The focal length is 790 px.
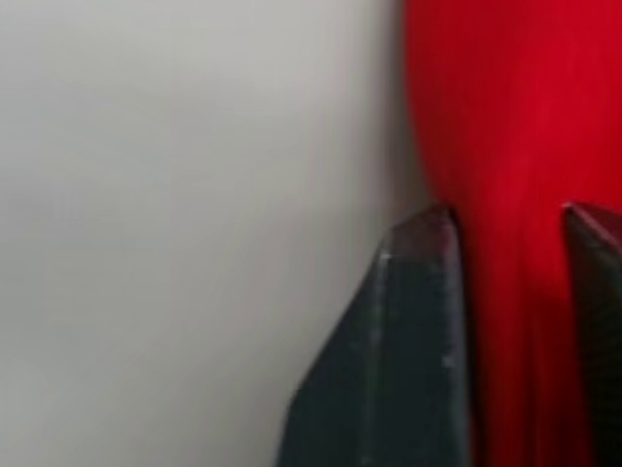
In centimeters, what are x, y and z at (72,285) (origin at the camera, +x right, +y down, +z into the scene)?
(-3.0, 0.6, 10.6)

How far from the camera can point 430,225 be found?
77 millimetres

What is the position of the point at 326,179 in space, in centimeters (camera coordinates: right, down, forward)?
(0.2, -0.8, 11.5)

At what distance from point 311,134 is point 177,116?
0.066ft

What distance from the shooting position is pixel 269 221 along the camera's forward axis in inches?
4.41

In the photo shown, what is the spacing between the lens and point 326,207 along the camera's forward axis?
0.113 metres

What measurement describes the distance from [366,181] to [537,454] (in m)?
0.051

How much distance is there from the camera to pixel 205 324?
0.343ft

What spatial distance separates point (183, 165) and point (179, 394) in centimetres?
3.3

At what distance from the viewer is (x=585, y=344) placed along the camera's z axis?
7.4 cm

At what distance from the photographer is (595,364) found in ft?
0.239

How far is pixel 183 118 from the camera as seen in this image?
12.0cm

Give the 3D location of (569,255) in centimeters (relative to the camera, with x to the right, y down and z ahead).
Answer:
(2.6, 0.2, 7.8)

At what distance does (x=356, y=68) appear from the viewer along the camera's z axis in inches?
4.96

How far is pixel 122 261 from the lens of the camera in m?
0.108
